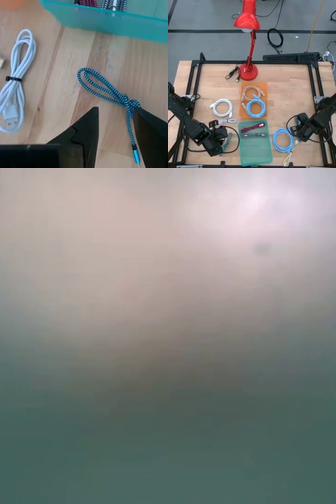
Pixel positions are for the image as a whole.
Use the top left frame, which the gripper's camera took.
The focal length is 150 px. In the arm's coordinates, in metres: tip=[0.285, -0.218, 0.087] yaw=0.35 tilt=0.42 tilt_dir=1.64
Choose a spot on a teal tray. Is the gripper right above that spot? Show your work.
Teal tray: pixel (161, 25)
Spot straight below the gripper: (101, 103)
Offset right in the image ≈ 0.054 m
Offset up in the image ≈ 0.080 m
Image right, in the arm's axes = (cos(yaw), sin(yaw)) = (cos(0.35), sin(0.35)) = (0.939, 0.343)
Image up, in the arm's axes = (-sin(yaw), cos(yaw)) = (-0.343, 0.939)
Move = offset right × image right + offset up × image up = 0.054 × (0.939, 0.343) + 0.080 × (-0.343, 0.939) = (0.023, 0.094) m
Goal = tip + move = (0.285, -0.218) + (0.023, 0.094) = (0.308, -0.124) m
Length of the move = √(0.023² + 0.094²) = 0.097 m
Lined up (within 0.02 m)? 0.097 ≥ 0.02, so no
